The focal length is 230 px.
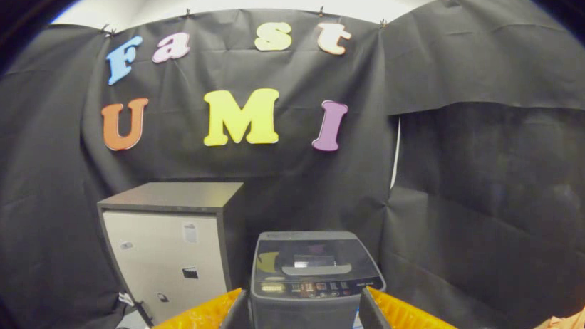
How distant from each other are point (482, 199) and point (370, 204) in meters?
0.612

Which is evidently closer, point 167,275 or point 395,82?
point 167,275

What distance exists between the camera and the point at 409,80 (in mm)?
949

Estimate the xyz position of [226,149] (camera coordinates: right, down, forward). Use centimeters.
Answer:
(-31.6, -9.4, 110.9)

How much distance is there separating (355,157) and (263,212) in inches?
22.87

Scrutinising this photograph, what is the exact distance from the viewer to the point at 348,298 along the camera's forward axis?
0.529m

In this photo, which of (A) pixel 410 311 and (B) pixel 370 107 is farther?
(B) pixel 370 107

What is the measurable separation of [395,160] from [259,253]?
0.853 metres

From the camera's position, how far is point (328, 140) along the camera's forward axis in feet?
3.897

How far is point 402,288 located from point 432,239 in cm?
36.6

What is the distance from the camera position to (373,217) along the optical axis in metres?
1.162

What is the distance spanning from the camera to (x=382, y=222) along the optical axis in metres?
1.160

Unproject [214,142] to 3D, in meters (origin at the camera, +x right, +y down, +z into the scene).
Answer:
(-0.374, -0.132, 1.093)

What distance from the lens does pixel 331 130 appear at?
118.2 cm

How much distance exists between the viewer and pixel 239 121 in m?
1.090

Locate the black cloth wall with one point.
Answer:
(509, 214)

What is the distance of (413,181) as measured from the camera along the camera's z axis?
101.0cm

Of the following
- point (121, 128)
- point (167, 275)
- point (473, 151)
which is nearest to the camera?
point (167, 275)
